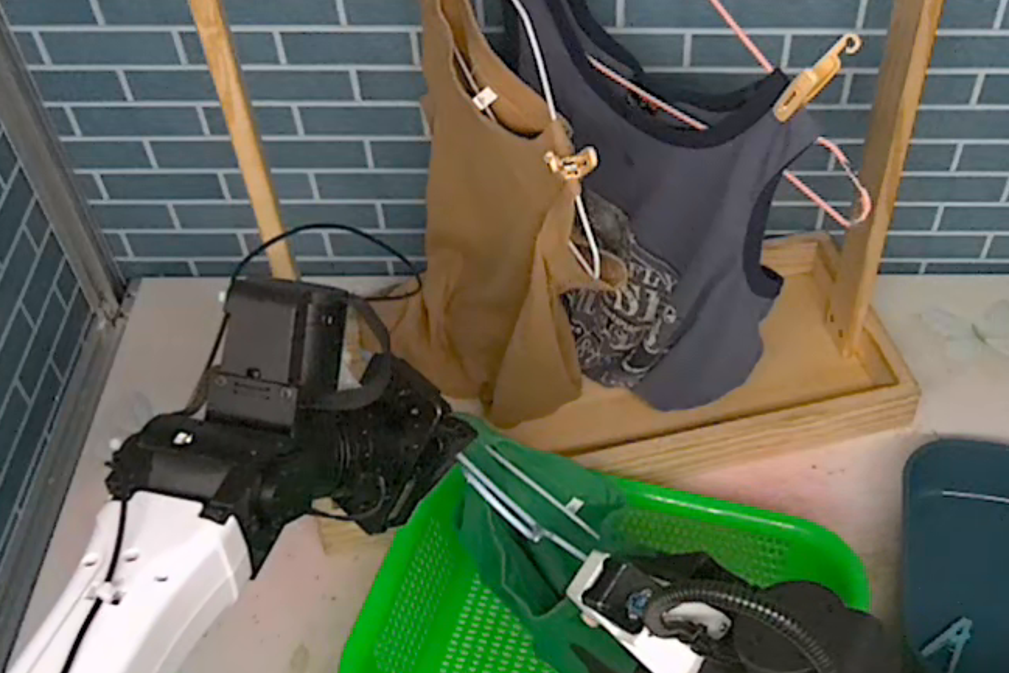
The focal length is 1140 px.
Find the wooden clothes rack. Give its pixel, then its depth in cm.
(860, 378), 115.6 cm
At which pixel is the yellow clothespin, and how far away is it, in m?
(810, 84), 0.764 m
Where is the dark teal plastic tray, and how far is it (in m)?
(1005, 558), 1.007 m
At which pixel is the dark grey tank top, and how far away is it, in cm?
(673, 296), 100.2 cm
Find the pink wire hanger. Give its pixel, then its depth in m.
(617, 75), 0.916 m
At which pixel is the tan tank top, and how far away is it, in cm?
(492, 294), 99.0 cm
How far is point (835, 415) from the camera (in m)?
1.072
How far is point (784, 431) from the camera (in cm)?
106.5
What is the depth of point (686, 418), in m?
1.092
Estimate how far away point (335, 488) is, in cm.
67.0
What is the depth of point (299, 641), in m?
0.966
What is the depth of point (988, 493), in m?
1.048
